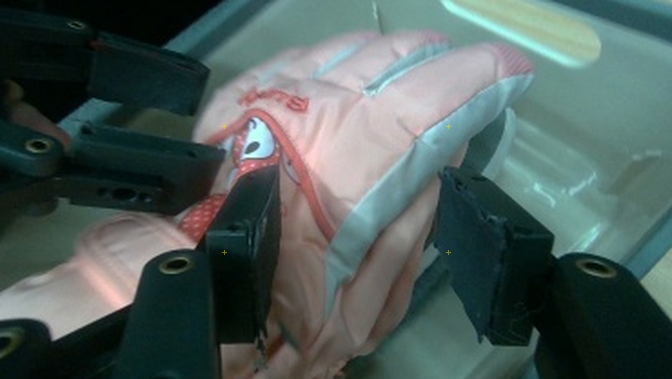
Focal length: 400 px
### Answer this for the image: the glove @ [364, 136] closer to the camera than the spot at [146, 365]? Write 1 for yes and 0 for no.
0

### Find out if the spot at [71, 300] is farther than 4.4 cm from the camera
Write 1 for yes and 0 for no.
1

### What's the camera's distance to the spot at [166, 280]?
6.1 cm

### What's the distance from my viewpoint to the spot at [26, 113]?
13.7 cm

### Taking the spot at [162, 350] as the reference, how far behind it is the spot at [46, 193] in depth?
4.0 cm

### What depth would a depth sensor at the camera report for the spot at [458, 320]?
18.5 cm

